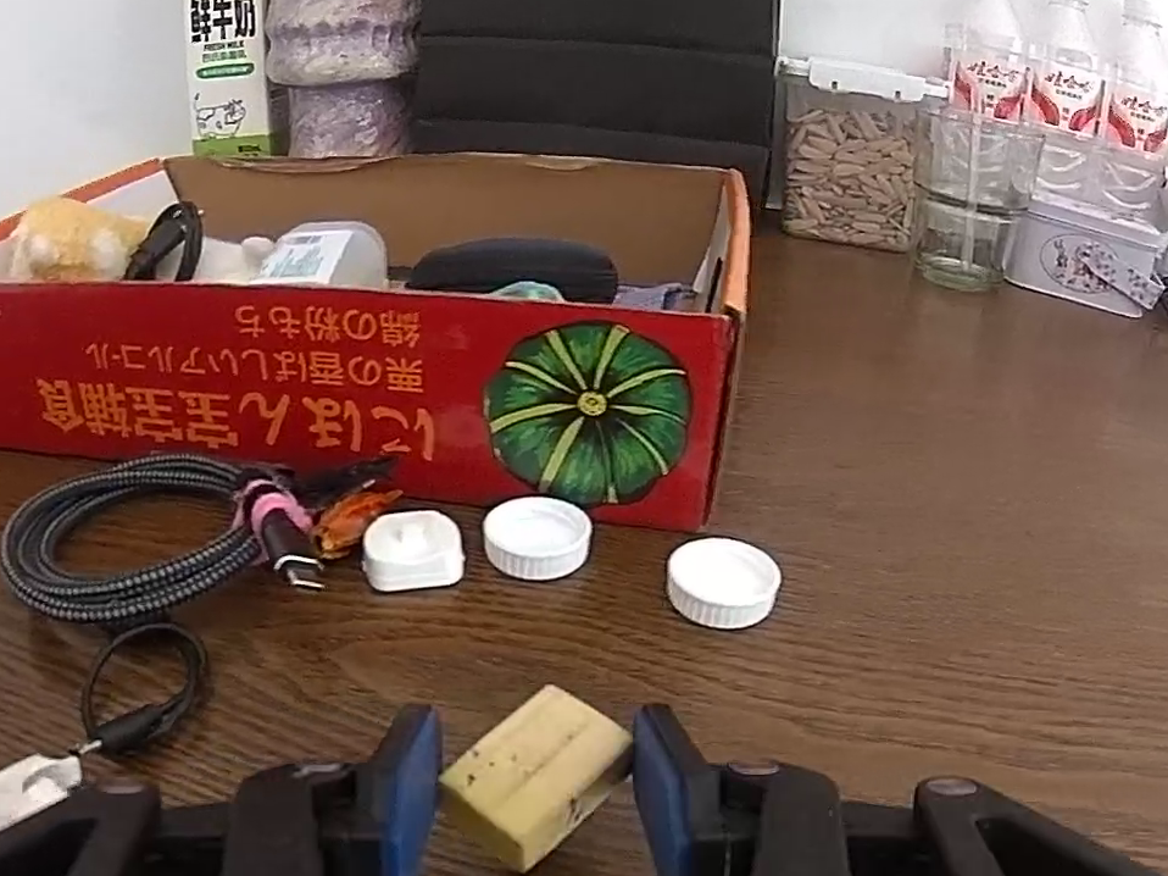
Carrying the red cardboard box @ (293, 400) to the yellowish block @ (535, 777) means a horizontal move to the right in the frame.
the depth move for the small white plug to reach the yellowish block @ (535, 777), relative to the camera, is closer
Relative to the yellowish block @ (535, 777), the red cardboard box @ (293, 400) in camera depth is farther.
